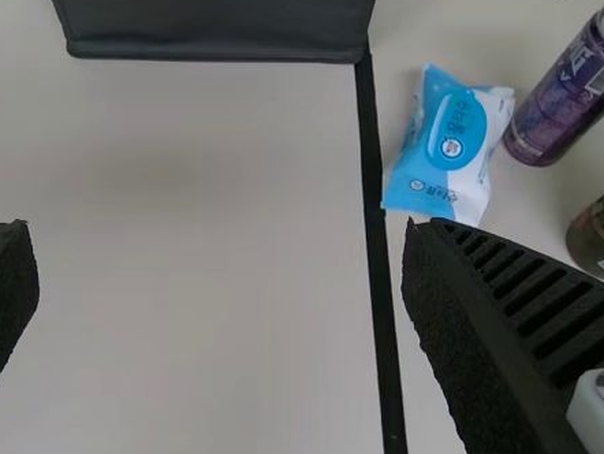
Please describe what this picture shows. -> The picture shows a pale surface, largely empty on the left and divided by a black strip, with a blue and white packet bearing Korean text and some cylindrical containers on the right, and black gripper parts at the left and right edges.
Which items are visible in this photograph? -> The visible items are a blue and white packet, a purple can, a partly visible dark cylindrical container, a black strip, a black panel-like object and black gripper parts on a pale surface.
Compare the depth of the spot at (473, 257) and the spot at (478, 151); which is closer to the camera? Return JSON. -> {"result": "spot at (473, 257)"}
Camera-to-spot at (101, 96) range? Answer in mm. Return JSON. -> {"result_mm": 508}
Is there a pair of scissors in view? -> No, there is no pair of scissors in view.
